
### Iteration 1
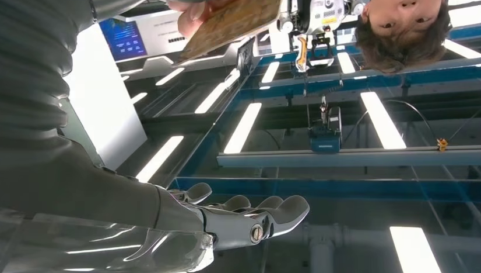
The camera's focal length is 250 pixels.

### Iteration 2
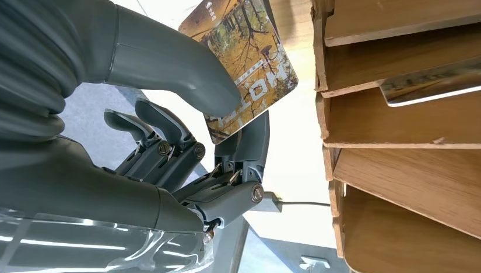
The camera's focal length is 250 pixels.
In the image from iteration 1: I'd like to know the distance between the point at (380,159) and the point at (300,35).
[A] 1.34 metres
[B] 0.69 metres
[A] 1.34 metres
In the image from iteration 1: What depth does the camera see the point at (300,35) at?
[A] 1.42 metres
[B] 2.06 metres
[B] 2.06 metres
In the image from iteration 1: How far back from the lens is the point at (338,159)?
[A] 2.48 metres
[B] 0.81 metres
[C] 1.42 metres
[A] 2.48 metres
